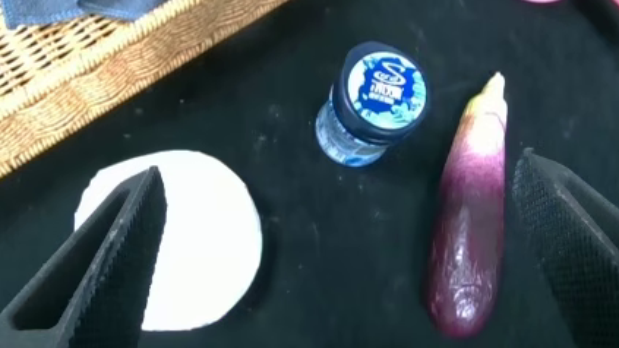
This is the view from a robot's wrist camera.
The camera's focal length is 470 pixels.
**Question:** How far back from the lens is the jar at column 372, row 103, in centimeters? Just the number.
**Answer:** 23.0

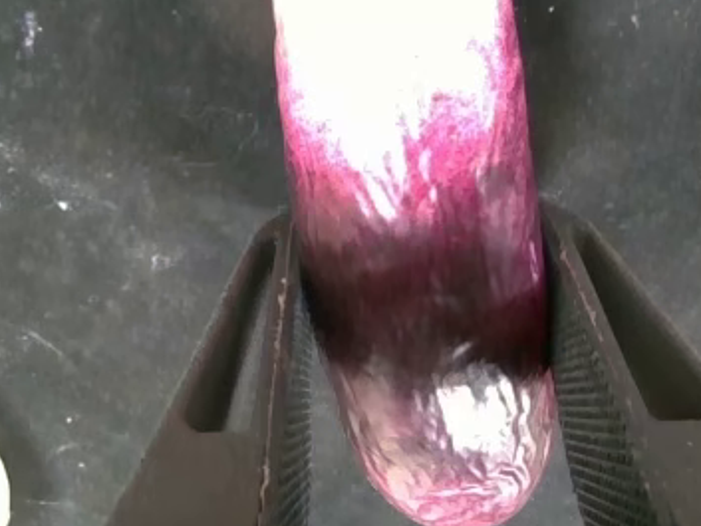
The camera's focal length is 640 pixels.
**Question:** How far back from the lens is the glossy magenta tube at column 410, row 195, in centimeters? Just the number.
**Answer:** 9.0

